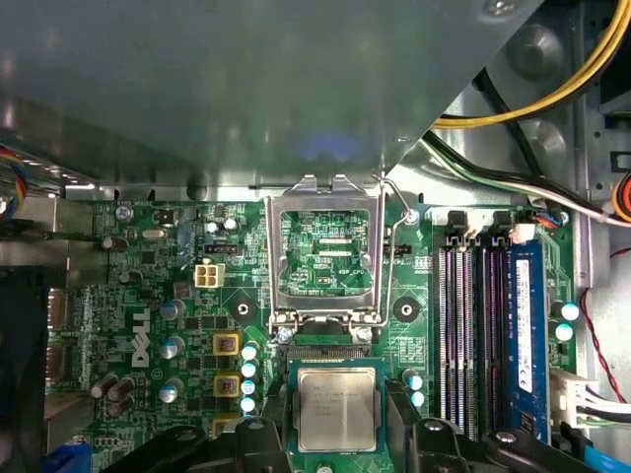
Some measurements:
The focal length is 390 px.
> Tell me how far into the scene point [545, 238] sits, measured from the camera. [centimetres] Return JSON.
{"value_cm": 18}
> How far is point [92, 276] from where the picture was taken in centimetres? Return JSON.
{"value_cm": 17}
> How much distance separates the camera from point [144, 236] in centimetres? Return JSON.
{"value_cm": 18}
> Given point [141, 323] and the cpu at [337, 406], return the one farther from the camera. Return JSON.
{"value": "point [141, 323]"}
